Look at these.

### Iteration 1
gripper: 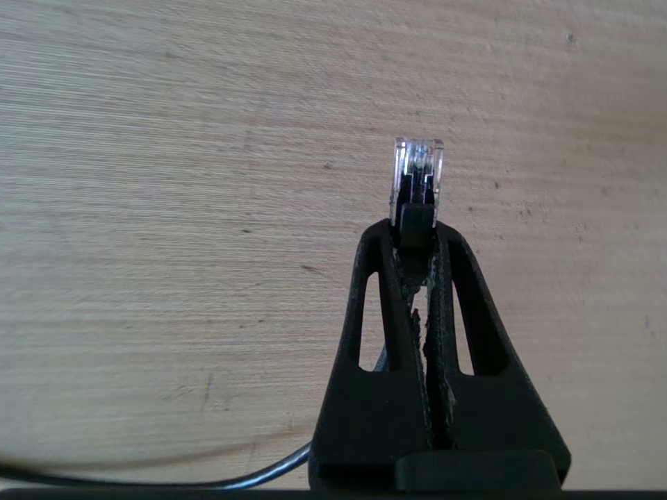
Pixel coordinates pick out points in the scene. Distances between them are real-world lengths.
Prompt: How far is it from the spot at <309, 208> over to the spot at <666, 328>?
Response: 21.6 cm


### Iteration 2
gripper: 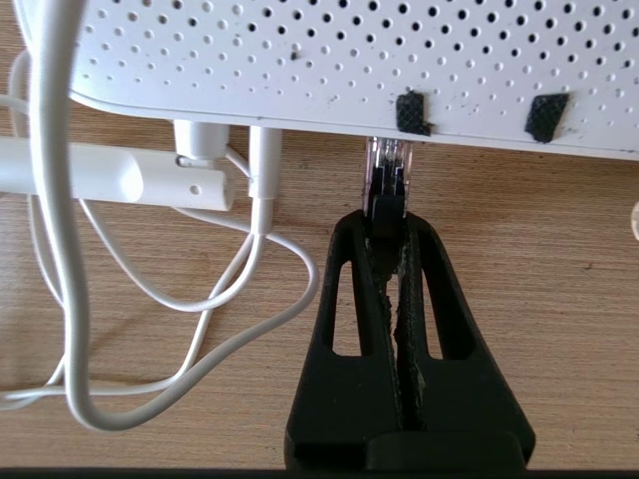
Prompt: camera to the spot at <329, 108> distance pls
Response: 11.2 cm

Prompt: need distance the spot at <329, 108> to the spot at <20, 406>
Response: 18.7 cm

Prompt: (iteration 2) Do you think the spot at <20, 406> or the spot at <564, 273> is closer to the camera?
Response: The spot at <564, 273>

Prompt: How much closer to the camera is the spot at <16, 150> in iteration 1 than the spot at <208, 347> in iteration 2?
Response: 2.9 cm

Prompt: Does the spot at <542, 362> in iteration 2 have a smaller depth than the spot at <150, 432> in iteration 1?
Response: Yes

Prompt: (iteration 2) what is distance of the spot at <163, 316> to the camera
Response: 17.8 cm

